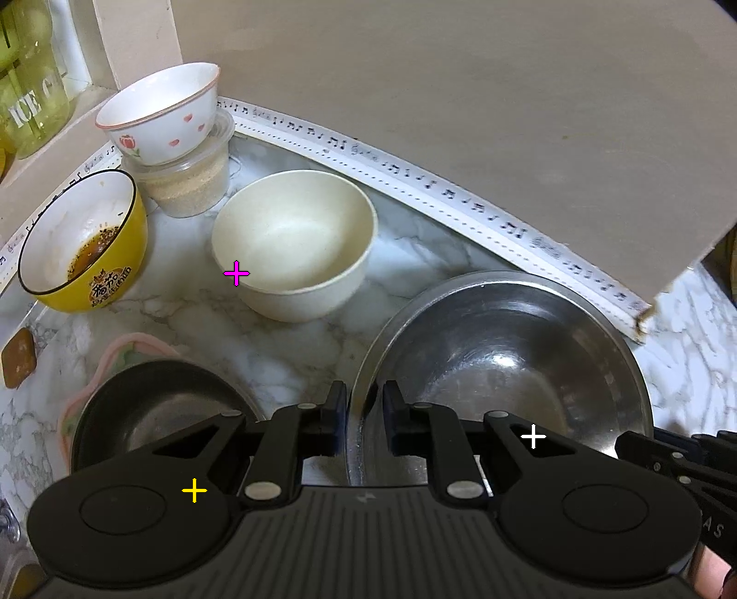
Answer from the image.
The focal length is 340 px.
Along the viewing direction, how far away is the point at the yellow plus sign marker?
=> 5.5 cm.
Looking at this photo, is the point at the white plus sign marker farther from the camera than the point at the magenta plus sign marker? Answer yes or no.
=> No.
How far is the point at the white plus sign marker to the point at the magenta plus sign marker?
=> 22.6 cm.
